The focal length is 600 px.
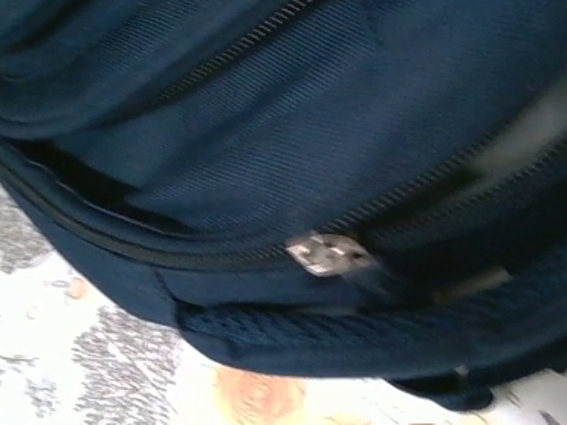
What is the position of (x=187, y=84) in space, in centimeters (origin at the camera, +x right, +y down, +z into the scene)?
(-2.2, -3.0, 14.0)

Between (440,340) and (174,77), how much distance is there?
8.6cm

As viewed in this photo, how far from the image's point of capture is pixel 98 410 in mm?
241

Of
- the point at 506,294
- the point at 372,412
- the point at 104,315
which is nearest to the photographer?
the point at 506,294

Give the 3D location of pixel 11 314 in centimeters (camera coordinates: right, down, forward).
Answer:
(-12.4, 4.7, 27.4)

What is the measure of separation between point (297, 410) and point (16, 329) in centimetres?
14.2

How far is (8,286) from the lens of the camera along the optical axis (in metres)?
0.278

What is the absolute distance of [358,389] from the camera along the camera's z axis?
19.7 centimetres

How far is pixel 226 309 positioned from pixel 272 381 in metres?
0.066

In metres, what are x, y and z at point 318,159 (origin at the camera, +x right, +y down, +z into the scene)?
(0.008, -0.011, 0.128)

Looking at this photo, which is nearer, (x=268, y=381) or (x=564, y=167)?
(x=564, y=167)

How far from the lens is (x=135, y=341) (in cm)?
24.1

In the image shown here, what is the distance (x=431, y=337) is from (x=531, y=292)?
25mm

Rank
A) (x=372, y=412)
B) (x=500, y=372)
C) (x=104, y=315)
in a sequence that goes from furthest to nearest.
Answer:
(x=104, y=315) > (x=372, y=412) > (x=500, y=372)

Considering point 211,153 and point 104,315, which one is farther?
point 104,315

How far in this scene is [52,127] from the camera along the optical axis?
15.8 centimetres

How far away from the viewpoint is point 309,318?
15.0 centimetres

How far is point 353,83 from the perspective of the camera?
0.402 ft

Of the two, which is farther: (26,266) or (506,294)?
(26,266)

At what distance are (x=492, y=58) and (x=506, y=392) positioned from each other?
4.34 inches

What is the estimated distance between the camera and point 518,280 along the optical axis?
13.7cm

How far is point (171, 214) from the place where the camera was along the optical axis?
152mm

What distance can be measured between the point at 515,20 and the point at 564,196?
4.7 centimetres
